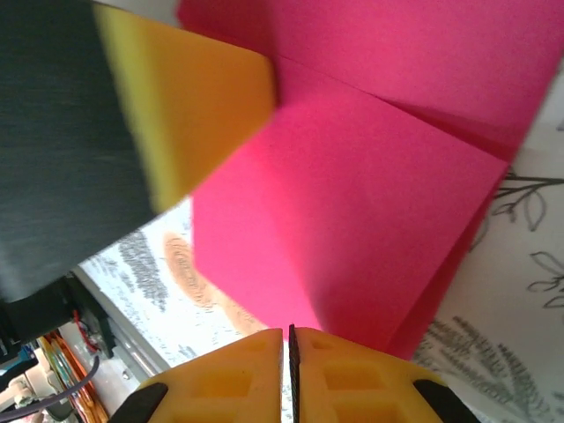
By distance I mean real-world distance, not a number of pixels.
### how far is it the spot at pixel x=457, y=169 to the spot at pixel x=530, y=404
around 52 mm

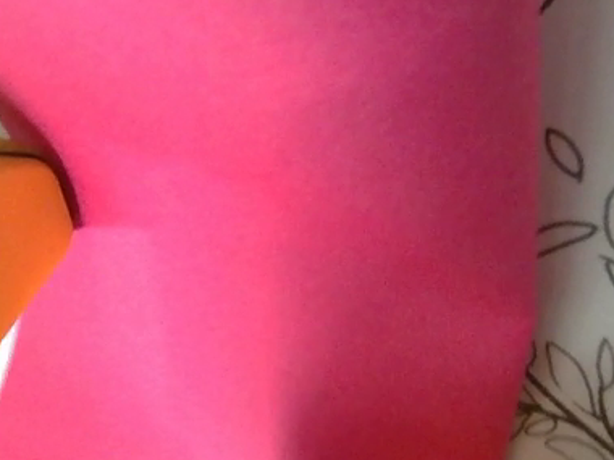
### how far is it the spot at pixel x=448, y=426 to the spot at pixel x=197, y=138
around 45 mm

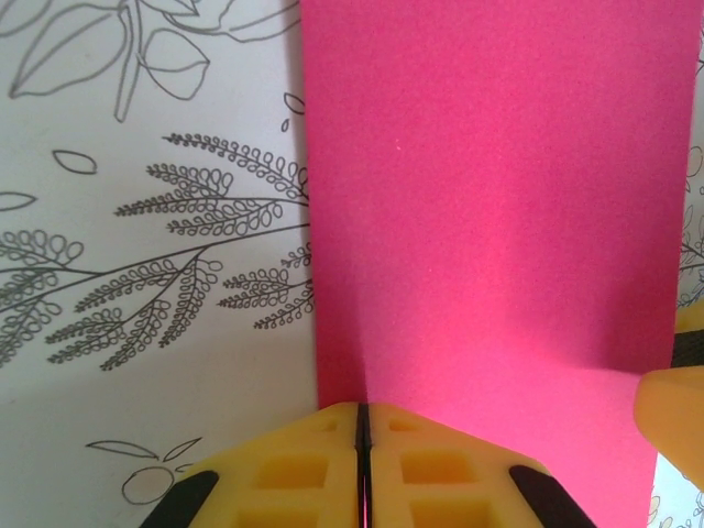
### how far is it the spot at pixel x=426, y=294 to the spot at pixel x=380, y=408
around 25 mm

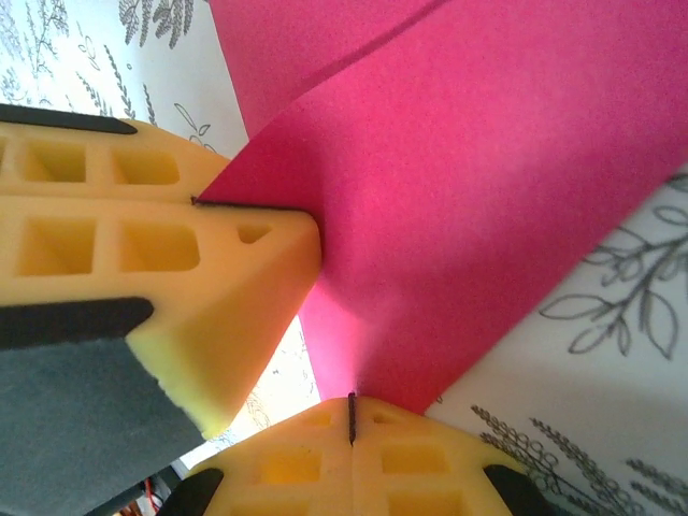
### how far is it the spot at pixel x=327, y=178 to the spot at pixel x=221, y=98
around 40 mm

